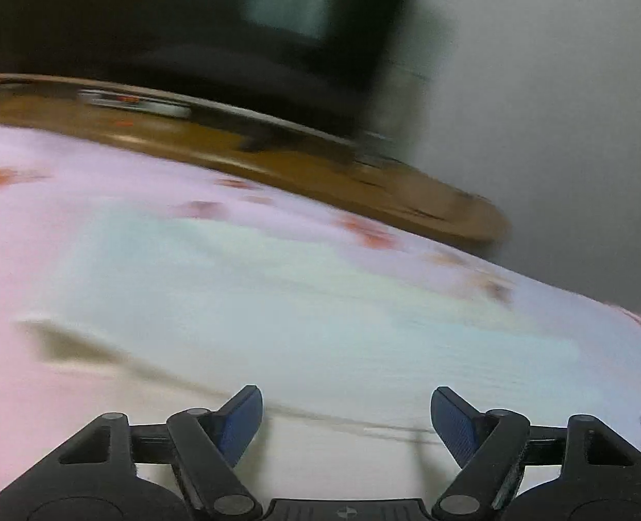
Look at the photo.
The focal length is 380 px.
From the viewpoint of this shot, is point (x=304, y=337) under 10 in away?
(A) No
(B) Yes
(B)
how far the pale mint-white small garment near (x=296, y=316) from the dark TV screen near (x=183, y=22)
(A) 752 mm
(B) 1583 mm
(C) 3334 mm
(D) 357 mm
(A)
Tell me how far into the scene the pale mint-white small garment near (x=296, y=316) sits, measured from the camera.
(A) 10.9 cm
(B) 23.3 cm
(B)
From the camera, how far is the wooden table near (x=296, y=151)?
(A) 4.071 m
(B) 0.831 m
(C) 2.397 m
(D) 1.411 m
(B)
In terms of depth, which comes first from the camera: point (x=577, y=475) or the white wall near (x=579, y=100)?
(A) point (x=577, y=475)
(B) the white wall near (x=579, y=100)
(A)
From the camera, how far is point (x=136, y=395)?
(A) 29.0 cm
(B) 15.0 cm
(B)
